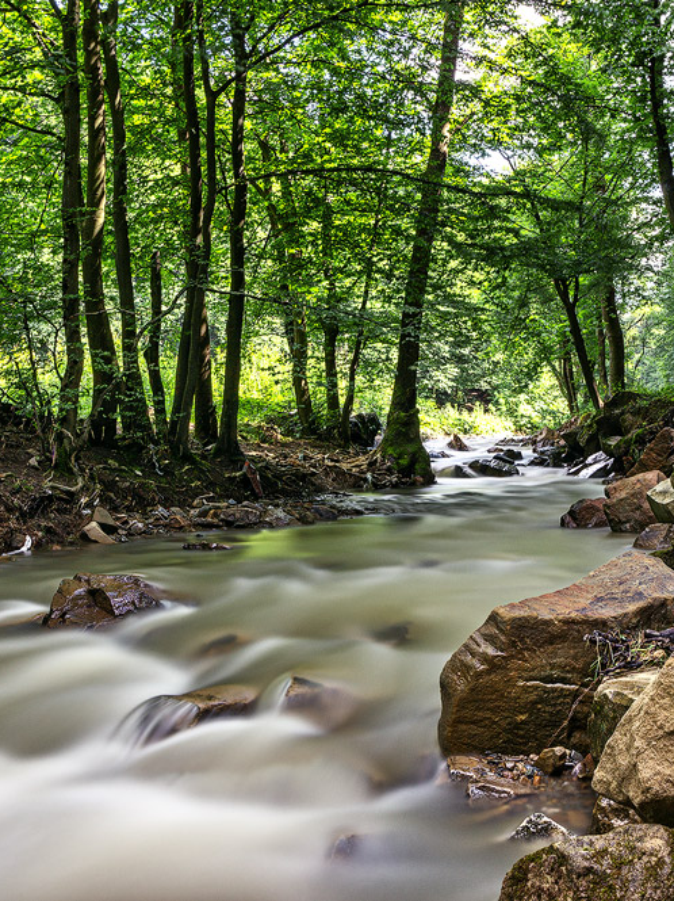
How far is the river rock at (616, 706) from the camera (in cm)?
284.4
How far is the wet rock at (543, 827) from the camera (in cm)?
262.3
